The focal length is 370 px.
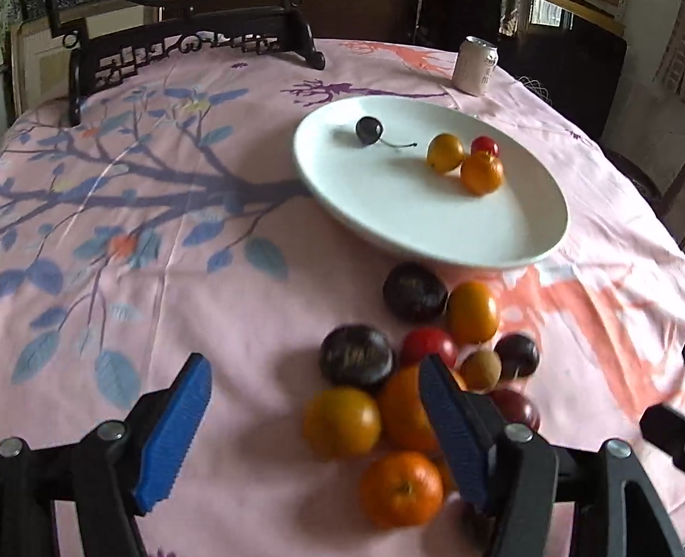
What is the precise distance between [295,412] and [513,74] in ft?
4.70

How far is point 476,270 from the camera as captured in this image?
0.23 m

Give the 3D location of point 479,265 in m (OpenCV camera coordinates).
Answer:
(0.087, -0.007, 0.224)

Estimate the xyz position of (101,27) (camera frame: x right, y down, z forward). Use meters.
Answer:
(-0.788, -0.833, 0.832)

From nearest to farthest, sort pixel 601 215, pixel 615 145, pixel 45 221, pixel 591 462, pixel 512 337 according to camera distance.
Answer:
pixel 591 462, pixel 512 337, pixel 45 221, pixel 601 215, pixel 615 145

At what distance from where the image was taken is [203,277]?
233mm

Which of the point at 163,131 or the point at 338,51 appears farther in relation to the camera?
the point at 338,51

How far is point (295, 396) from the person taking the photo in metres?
0.19

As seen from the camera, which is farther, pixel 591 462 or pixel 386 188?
pixel 386 188

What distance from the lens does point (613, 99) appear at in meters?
1.15

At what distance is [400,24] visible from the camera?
3.381 ft

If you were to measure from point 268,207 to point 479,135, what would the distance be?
25.5cm

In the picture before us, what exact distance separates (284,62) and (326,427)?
21.66 inches

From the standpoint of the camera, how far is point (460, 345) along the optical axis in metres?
0.22

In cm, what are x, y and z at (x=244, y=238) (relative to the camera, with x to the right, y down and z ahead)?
(-7.1, -2.9, 26.2)

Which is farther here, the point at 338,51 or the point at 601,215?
the point at 338,51

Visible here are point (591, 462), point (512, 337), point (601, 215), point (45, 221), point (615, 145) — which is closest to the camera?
point (591, 462)

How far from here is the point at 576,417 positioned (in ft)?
0.65

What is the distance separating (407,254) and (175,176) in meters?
0.22

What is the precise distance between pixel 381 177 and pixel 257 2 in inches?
41.47

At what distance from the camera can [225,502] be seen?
0.15m

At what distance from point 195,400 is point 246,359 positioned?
0.10 meters

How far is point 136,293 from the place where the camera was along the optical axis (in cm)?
21.7
